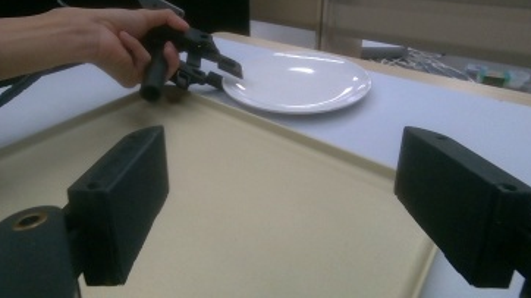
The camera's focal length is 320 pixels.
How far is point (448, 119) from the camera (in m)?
0.354
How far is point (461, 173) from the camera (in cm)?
8.0
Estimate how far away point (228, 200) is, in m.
0.268
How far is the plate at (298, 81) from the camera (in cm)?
42.9
